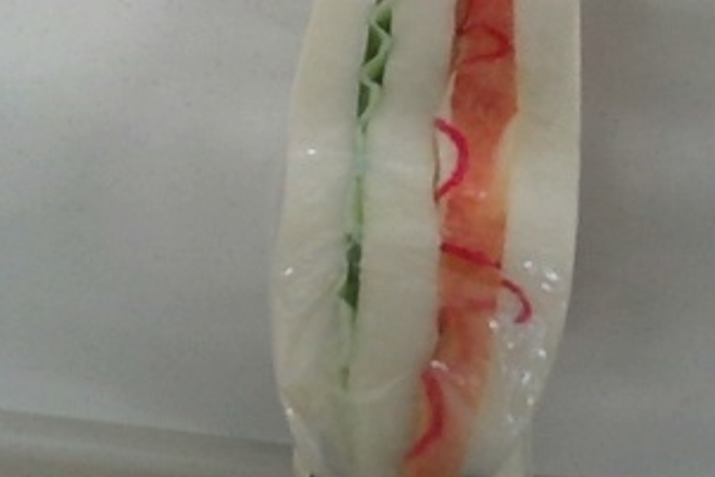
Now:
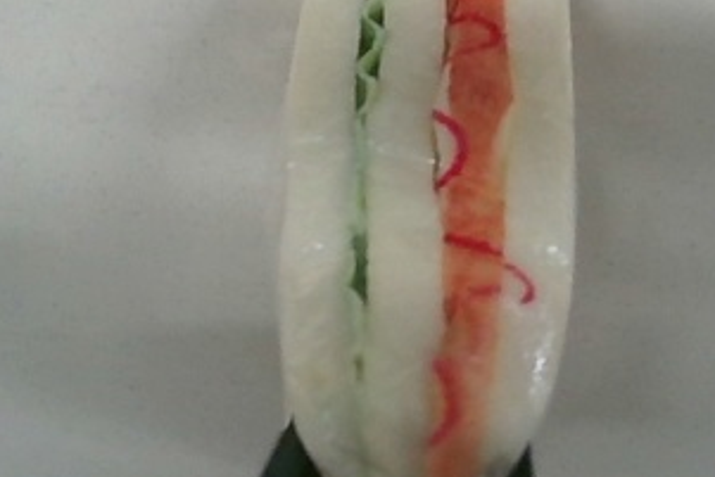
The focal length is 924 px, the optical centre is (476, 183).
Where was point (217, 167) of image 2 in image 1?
[229, 32]
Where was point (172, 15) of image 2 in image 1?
out of view
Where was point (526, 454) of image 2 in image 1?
on the gripper
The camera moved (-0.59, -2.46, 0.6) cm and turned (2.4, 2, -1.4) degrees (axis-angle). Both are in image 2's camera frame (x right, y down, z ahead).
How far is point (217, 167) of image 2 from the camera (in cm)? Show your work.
In image 1: (229, 32)
Lens distortion: small
Without the rotation = (229, 32) rotated by (-2.4, -2, 1.4) degrees = (199, 64)
Disparity in y = 64 - 167 = -103 px
Pixels from centre = 64 - 183 = -119 px
Depth = (focal length · move down - pixels from centre · move ahead) / disparity = (924 · (-2.46) - (-119) · 0.6) / (-103) = (-2273.04 - (-71.4)) / (-103) = -2201.64 / (-103) = 21.4 cm
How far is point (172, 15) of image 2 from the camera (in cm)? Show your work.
In image 1: out of view, so can't triangulate
Estimated depth ≈ 19.9 cm
